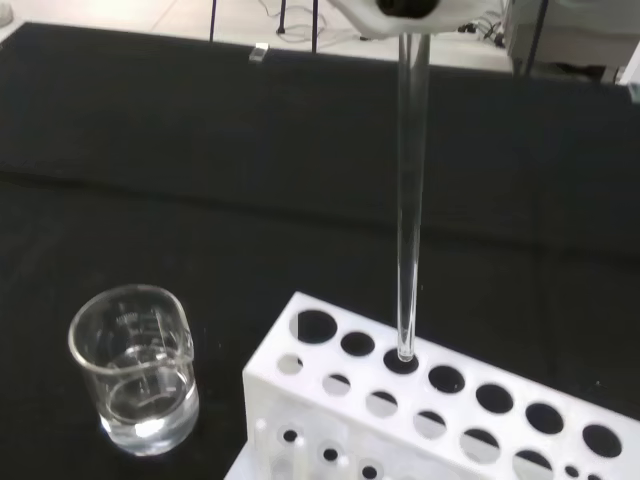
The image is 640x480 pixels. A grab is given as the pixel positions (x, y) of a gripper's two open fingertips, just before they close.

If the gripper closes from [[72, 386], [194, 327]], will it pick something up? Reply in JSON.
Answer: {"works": true}

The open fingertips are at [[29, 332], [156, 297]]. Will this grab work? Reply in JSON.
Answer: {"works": false, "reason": "slips"}

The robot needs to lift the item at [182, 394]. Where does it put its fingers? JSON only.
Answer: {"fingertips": [[61, 378], [204, 332]]}

